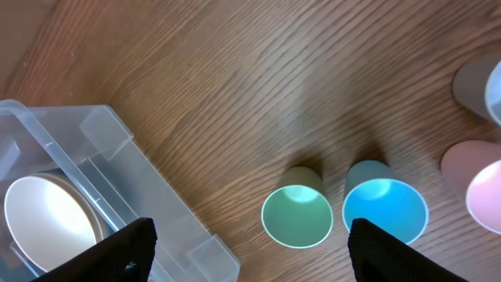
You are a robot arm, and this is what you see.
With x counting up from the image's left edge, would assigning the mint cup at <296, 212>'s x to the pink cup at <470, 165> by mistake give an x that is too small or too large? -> Too small.
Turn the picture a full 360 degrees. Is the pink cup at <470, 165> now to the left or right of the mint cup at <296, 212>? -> Right.
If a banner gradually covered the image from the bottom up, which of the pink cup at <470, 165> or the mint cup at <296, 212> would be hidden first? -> The mint cup.
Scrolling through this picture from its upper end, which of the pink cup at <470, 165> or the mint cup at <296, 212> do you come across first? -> The pink cup.
